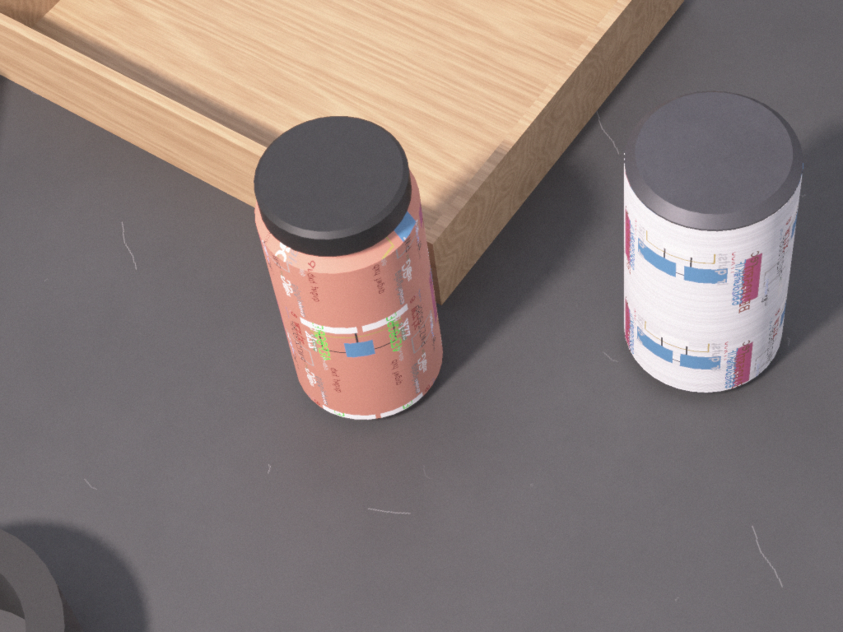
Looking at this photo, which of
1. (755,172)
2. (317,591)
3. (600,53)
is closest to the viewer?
(755,172)

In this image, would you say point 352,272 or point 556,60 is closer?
point 352,272

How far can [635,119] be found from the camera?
864mm

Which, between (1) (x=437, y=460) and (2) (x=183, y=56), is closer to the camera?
(1) (x=437, y=460)

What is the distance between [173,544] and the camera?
0.76 m

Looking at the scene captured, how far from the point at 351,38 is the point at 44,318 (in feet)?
0.67

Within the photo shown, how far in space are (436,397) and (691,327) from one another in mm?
117

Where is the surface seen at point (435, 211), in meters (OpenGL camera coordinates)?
(0.006, 0.047, -0.841)

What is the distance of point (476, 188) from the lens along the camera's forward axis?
0.79 m

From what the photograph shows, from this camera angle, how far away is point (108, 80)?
847mm

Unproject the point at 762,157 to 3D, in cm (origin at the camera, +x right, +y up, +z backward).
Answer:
(12.6, 5.8, -69.2)

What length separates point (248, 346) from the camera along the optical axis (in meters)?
0.81

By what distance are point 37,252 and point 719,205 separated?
1.086ft

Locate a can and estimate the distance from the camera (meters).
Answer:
(709,239), 0.685 meters

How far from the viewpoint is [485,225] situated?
0.82 meters

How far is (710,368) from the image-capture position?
2.487ft

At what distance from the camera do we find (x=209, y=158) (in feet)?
2.77

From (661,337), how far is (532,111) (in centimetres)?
12.5
